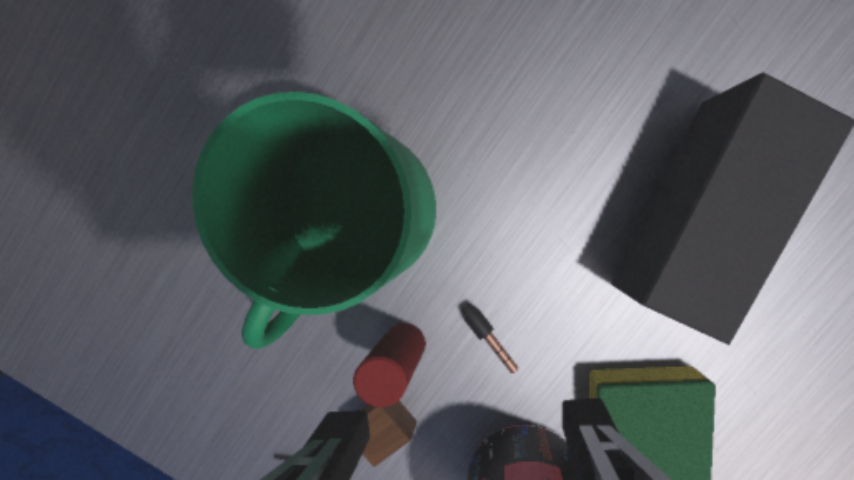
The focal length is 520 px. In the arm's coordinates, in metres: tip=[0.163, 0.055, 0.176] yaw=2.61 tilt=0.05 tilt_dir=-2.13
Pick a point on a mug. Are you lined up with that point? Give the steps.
Mug: at (308, 209)
Spot straight below the gripper: (482, 293)
Gap right in the image: about -0.099 m
Gap up in the image: about 0.056 m
Image right, in the arm's axes = (cos(yaw), sin(yaw)) = (cos(2.61), sin(2.61)) = (-0.862, 0.507)
Image up, in the arm's axes = (-sin(yaw), cos(yaw)) = (-0.507, -0.862)
Move = gap right * image right + gap up * image up = -0.099 * (-0.862, 0.507) + 0.056 * (-0.507, -0.862) = (0.057, -0.098) m
Goal = tip + move = (0.163, 0.055) + (0.057, -0.098) = (0.220, -0.043) m
Length of the move = sqrt(0.057^2 + (-0.098)^2) = 0.113 m
Lined up (within 0.02 m)? 0.113 >= 0.02, so no
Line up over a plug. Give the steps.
Plug: at (486, 334)
Spot straight below the gripper: (482, 293)
Gap right in the image: about 0.002 m
Gap up in the image: about -0.023 m
Image right, in the arm's axes = (cos(yaw), sin(yaw)) = (cos(2.61), sin(2.61)) = (-0.862, 0.507)
Image up, in the arm's axes = (-sin(yaw), cos(yaw)) = (-0.507, -0.862)
Move = gap right * image right + gap up * image up = 0.002 * (-0.862, 0.507) + (-0.023) * (-0.507, -0.862) = (0.010, 0.021) m
Goal = tip + move = (0.163, 0.055) + (0.010, 0.021) = (0.173, 0.076) m
Length of the move = sqrt(0.010^2 + 0.021^2) = 0.023 m
Lined up before moving (within 0.02 m)? 0.023 >= 0.02, so no
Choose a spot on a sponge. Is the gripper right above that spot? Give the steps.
Sponge: at (665, 420)
Spot straight below the gripper: (482, 293)
Gap right in the image: about 0.103 m
Gap up in the image: about -0.077 m
Image right, in the arm's axes = (cos(yaw), sin(yaw)) = (cos(2.61), sin(2.61)) = (-0.862, 0.507)
Image up, in the arm's axes = (-sin(yaw), cos(yaw)) = (-0.507, -0.862)
Move = gap right * image right + gap up * image up = 0.103 * (-0.862, 0.507) + (-0.077) * (-0.507, -0.862) = (-0.050, 0.119) m
Goal = tip + move = (0.163, 0.055) + (-0.050, 0.119) = (0.113, 0.174) m
Length of the move = sqrt((-0.050)^2 + 0.119^2) = 0.129 m
Lined up (within 0.02 m)? 0.129 >= 0.02, so no
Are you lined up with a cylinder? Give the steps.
Cylinder: at (390, 365)
Spot straight below the gripper: (482, 293)
Gap right in the image: about -0.043 m
Gap up in the image: about -0.021 m
Image right, in the arm's axes = (cos(yaw), sin(yaw)) = (cos(2.61), sin(2.61)) = (-0.862, 0.507)
Image up, in the arm's axes = (-sin(yaw), cos(yaw)) = (-0.507, -0.862)
Move = gap right * image right + gap up * image up = -0.043 * (-0.862, 0.507) + (-0.021) * (-0.507, -0.862) = (0.048, -0.004) m
Goal = tip + move = (0.163, 0.055) + (0.048, -0.004) = (0.211, 0.051) m
Length of the move = sqrt(0.048^2 + (-0.004)^2) = 0.048 m
Lined up (within 0.02 m)? 0.048 >= 0.02, so no
